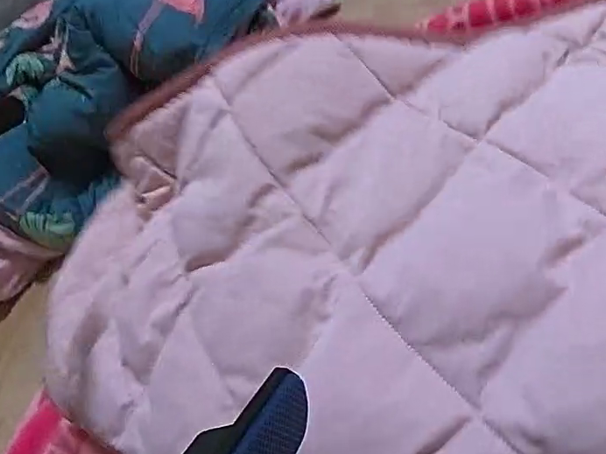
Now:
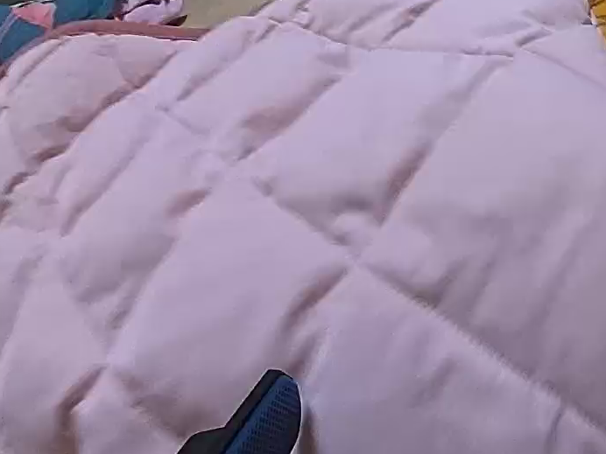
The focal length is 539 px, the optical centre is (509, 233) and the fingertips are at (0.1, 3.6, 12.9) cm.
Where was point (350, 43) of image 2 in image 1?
out of view
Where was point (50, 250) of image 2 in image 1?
[343, 279]
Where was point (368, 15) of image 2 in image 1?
out of view
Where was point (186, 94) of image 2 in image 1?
[495, 119]
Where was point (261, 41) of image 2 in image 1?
[561, 66]
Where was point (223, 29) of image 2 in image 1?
[502, 44]
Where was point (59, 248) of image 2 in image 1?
[347, 275]
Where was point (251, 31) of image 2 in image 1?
[547, 52]
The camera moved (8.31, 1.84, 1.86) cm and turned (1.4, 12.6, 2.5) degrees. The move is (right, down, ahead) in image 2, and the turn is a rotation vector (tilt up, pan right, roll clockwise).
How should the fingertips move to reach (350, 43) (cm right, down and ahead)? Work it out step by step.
In image 1: out of view, so can't triangulate
Depth by eye ≈ 19.3 cm
Right of the camera ≈ -6.2 cm
Down from the camera ≈ -7.4 cm
From the fingertips = (right, down, depth) - fingertips = (-6.2, -7.4, 19.3) - (0.1, 3.6, 12.9) = (-6.3, -11.0, 6.4) cm
Between the fingers? no
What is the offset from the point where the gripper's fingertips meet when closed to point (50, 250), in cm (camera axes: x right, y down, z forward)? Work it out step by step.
In image 1: (343, 279)
Lens distortion: too large to triangulate
Depth by eye ≈ 15.6 cm
Right of the camera ≈ -18.3 cm
Down from the camera ≈ 0.7 cm
From the fingertips = (right, down, depth) - fingertips = (-18.3, 0.7, 15.6) - (0.1, 3.6, 12.9) = (-18.4, -2.9, 2.7) cm
Between the fingers? no
